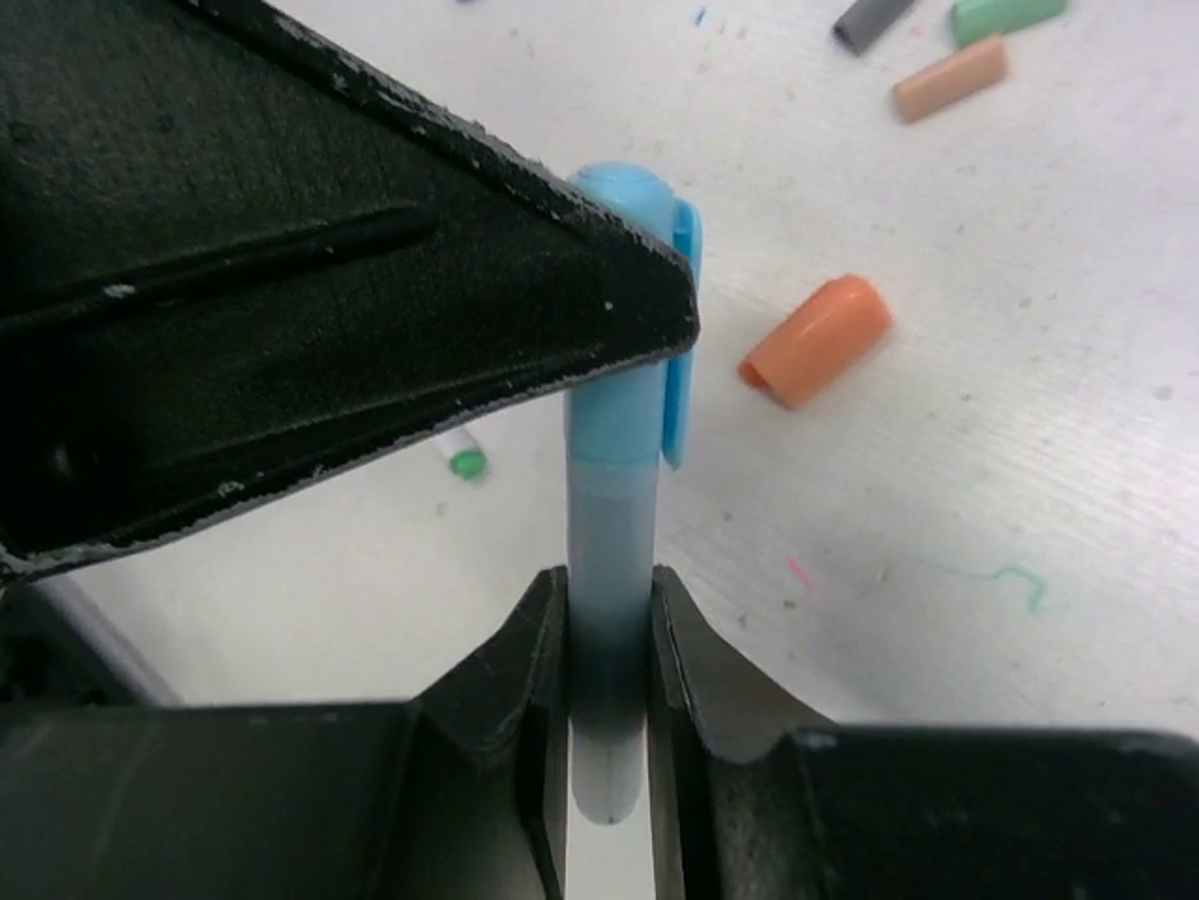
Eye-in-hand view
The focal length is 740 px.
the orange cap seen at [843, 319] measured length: 0.040 m
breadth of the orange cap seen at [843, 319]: 0.023 m
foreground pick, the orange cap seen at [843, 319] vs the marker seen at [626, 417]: The marker
